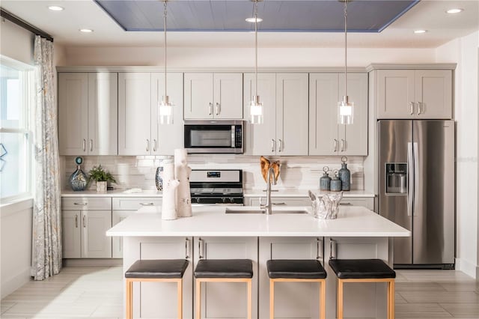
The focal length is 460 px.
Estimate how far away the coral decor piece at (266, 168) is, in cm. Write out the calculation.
Endpoints: (266, 157), (266, 182)
Real span ~ 20.4 cm
Span in the image = 182 - 157 = 25 px
Distance = focal length * real span / span in the image = 460 * 20.4 / 25 = 375.4 cm
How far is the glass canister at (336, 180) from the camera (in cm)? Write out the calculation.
Endpoints: (336, 170), (336, 191)
Real span ~ 25.9 cm
Span in the image = 191 - 170 = 21 px
Distance = focal length * real span / span in the image = 460 * 25.9 / 21 = 567.3 cm
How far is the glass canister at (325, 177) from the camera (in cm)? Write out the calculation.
Endpoints: (326, 166), (324, 191)
Real span ~ 30.1 cm
Span in the image = sqrt((326 - 324)**2 + (191 - 166)**2) = 25 px
Distance = focal length * real span / span in the image = 460 * 30.1 / 25 = 553.8 cm
